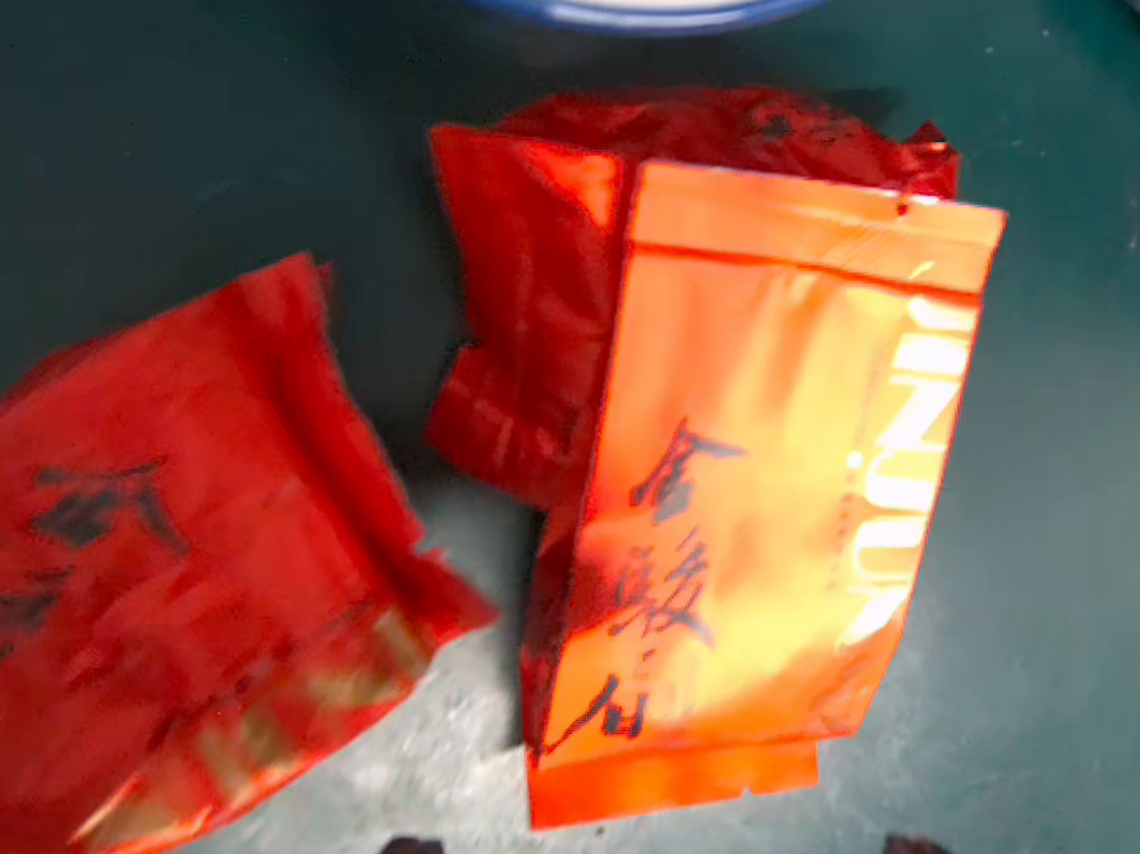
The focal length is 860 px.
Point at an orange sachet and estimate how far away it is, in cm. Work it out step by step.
Pixel: (726, 568)
Edge pixels: (671, 805), (821, 181)
Size in pixels = sqrt((821 - 671)^2 + (805 - 181)^2) = 642 px
Real size: about 9.4 cm
Depth = focal length * real size / size in pixels = 860 * 9.4 / 642 = 12.6 cm
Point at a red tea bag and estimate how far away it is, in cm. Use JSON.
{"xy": [129, 610], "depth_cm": 10.1}
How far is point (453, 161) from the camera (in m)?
0.102
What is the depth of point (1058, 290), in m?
0.173
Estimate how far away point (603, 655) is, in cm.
12.1
